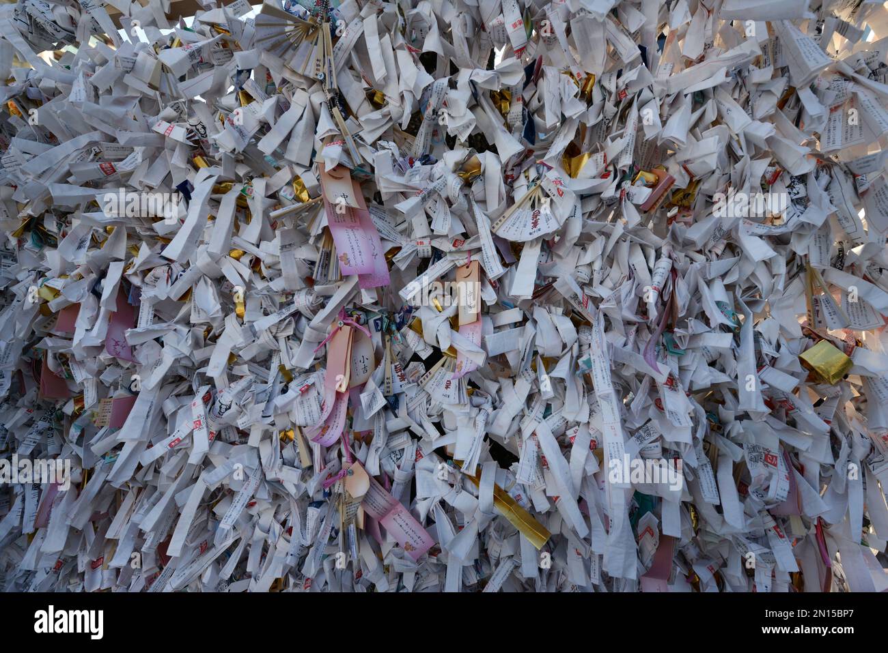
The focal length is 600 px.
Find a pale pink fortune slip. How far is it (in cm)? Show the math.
Location: (397, 520)
Endpoints: (367, 490), (425, 551)
Size in pixels = sqrt((425 - 367)**2 + (551 - 490)**2) = 84 px
Real size ~ 12.0 cm
Distance from the camera = focal length * real size / size in pixels = 600 * 12.0 / 84 = 85.7 cm
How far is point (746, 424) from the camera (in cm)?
85.1
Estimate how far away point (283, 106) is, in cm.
84.2
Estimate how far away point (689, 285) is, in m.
0.83
